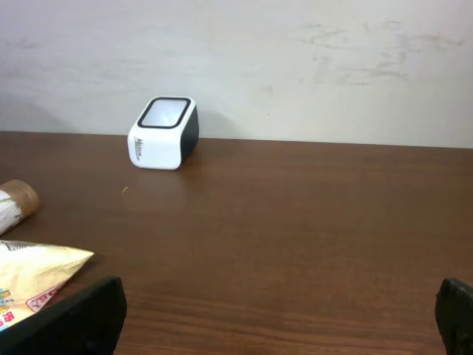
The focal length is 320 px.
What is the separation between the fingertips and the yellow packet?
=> About 27.4 centimeters
